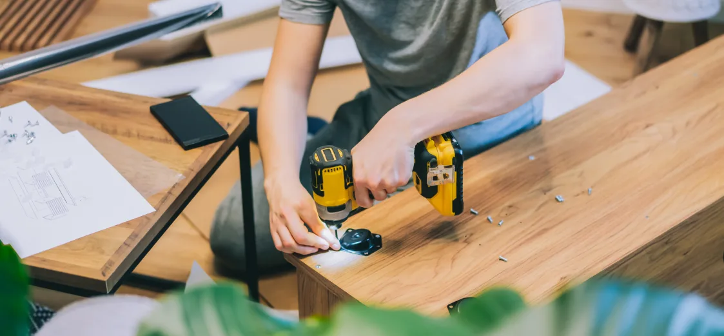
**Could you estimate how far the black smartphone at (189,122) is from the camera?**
1.38 metres.

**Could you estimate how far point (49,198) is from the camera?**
1.25 metres.

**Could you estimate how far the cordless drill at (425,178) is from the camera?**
1.17 metres.

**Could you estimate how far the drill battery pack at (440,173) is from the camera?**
1.17 metres.

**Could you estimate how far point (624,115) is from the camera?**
1.45 metres.

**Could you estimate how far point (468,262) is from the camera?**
1.21 metres.

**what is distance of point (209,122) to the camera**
1.39 metres.

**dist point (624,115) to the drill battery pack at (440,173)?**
0.41 metres.

